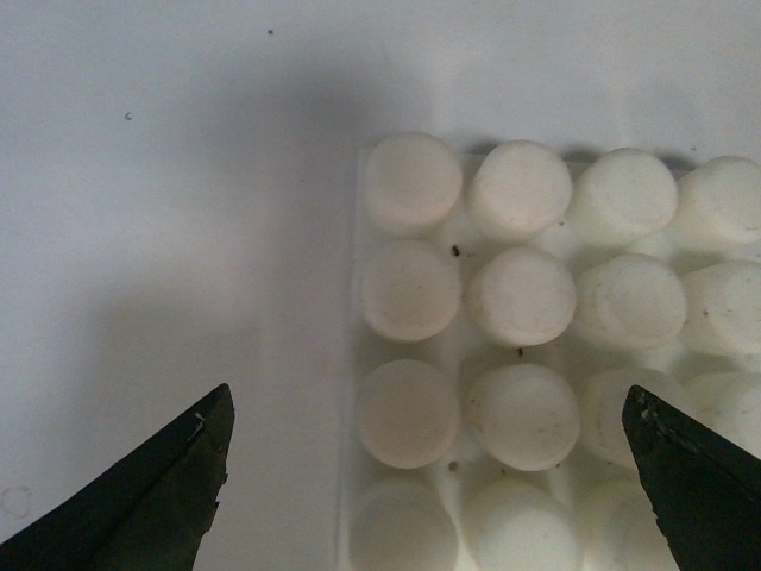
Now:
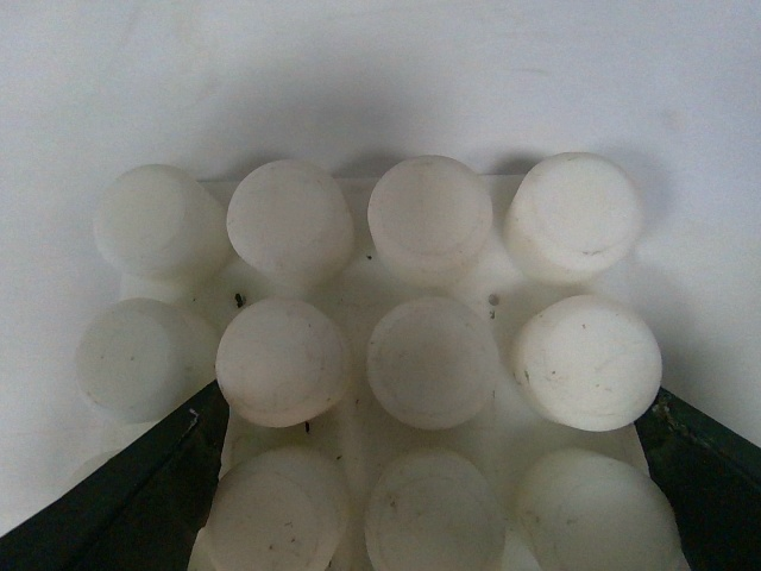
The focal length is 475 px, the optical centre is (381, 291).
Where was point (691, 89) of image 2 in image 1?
out of view
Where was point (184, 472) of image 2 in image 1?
on the gripper
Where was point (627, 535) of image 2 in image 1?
out of view
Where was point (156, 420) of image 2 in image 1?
on the gripper
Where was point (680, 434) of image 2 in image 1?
on the gripper
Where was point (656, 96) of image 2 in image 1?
out of view
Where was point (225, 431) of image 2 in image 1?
on the gripper
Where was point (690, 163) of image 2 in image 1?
out of view
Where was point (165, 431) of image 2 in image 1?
on the gripper
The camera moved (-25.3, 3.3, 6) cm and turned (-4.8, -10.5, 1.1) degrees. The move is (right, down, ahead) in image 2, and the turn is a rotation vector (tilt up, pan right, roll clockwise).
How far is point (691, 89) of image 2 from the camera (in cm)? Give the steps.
In image 1: out of view, so can't triangulate
Estimated depth ≈ 11.3 cm
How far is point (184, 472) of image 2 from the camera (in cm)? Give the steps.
In image 1: it moves with the camera, so can't triangulate
Estimated depth ≈ 8.3 cm
